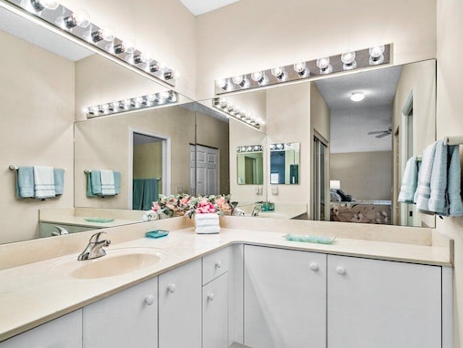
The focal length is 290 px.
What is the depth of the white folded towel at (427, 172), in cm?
127.6
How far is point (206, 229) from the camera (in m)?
2.125
